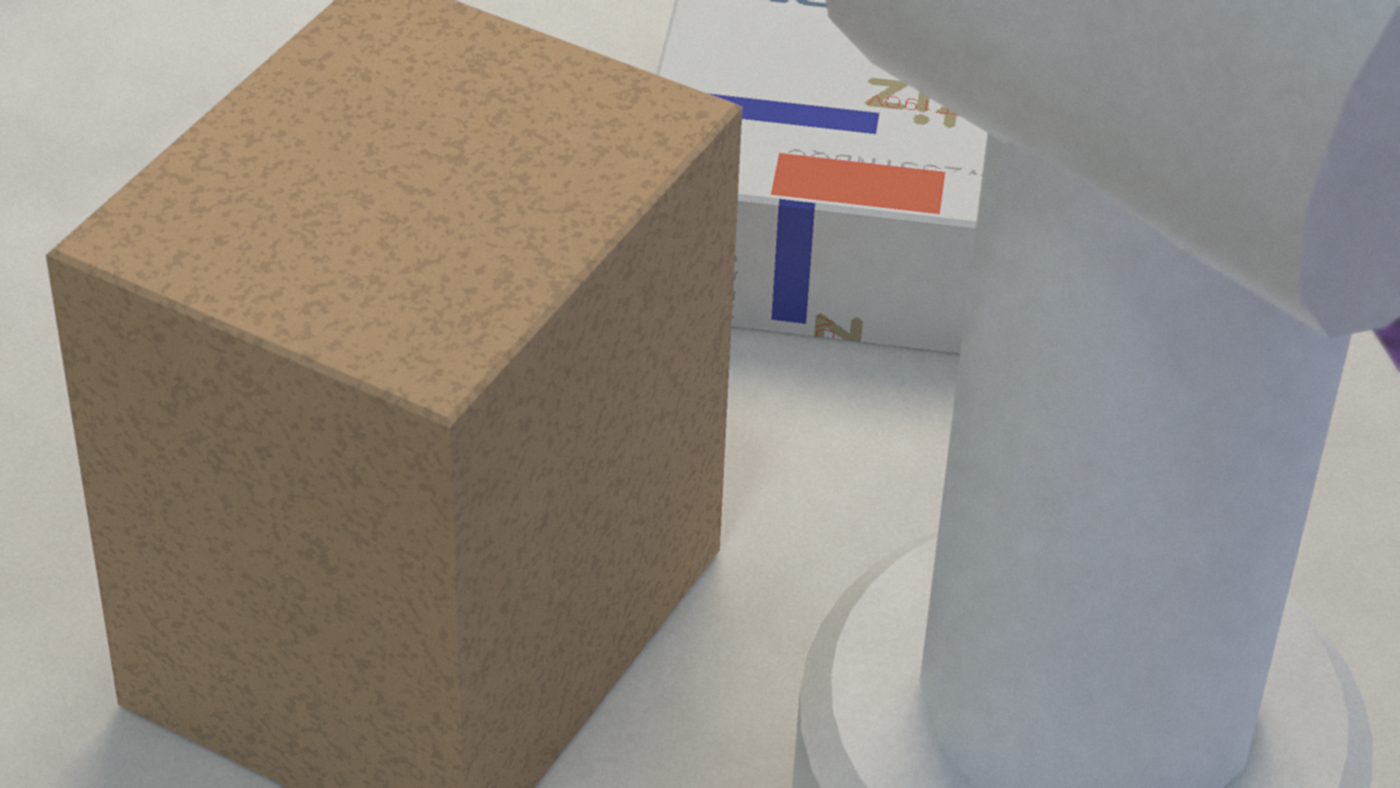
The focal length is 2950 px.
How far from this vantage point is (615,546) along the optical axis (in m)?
0.417

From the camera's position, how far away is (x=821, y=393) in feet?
1.598

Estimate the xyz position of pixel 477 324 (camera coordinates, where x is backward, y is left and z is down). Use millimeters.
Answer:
(-365, 27, -9)

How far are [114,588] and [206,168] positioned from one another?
0.066 metres

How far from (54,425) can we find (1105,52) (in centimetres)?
23.8

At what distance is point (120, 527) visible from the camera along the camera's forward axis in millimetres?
403

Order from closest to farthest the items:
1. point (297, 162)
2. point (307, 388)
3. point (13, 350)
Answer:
point (307, 388) < point (297, 162) < point (13, 350)

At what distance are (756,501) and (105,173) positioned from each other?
138 mm

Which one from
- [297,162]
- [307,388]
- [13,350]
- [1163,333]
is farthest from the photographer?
[13,350]

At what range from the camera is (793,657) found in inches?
17.51

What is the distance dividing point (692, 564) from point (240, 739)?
0.074 meters

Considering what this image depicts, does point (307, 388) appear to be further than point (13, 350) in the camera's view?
No

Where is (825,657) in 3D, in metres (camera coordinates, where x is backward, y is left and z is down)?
(-0.400, -0.017, 0.036)

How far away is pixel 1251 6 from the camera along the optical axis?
279 millimetres

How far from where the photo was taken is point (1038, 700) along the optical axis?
1.200 feet

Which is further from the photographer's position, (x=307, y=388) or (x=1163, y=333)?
(x=307, y=388)

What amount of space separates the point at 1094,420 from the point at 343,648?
0.377 ft

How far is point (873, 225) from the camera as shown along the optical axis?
478 mm

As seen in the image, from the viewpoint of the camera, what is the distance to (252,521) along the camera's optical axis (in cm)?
38.6

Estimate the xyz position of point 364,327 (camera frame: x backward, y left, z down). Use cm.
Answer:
(-36.4, 4.1, -0.8)

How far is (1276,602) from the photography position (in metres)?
0.362

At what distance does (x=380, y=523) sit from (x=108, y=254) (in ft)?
0.158

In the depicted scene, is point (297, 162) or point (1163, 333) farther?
point (297, 162)
